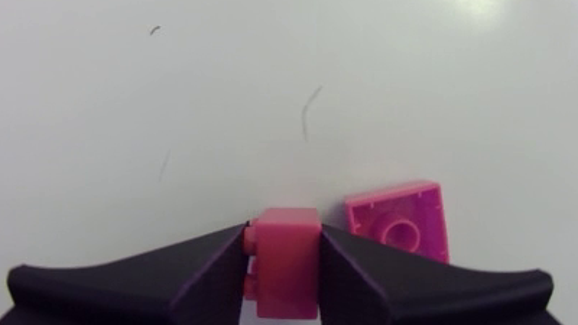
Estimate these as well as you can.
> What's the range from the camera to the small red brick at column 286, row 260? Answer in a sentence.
That's 0.108 meters.
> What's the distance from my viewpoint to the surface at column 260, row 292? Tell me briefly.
About 0.110 meters from the camera.
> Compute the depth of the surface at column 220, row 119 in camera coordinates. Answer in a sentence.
The surface at column 220, row 119 sits about 0.128 meters away.
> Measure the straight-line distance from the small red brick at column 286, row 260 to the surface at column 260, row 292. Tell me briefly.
About 0.016 meters.
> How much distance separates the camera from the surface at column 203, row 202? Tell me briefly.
Close to 0.129 meters.
